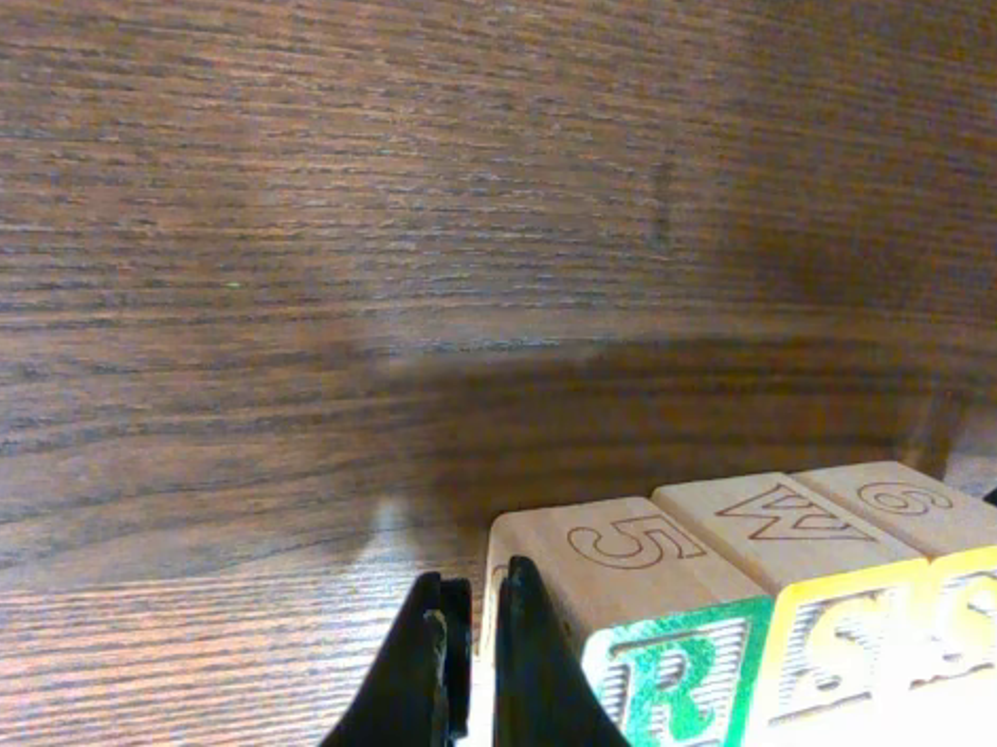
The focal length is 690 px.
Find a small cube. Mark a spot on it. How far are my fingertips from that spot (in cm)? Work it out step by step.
Where the fingertips would meet: at (452, 610), depth ≈ 9.5 cm
Small cube: at (661, 610), depth ≈ 8.9 cm
Ahead = object depth - fingertip depth = 8.9 - 9.5 = -0.6 cm
Right of the fingertips ≈ 2.7 cm
Down from the fingertips ≈ -0.2 cm
Distance = √(ahead² + right² + down²) = √((-0.6)² + 2.7² + (-0.2)²) = 2.8 cm
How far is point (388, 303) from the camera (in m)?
0.10
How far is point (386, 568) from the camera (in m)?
0.11
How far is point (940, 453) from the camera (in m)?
0.15
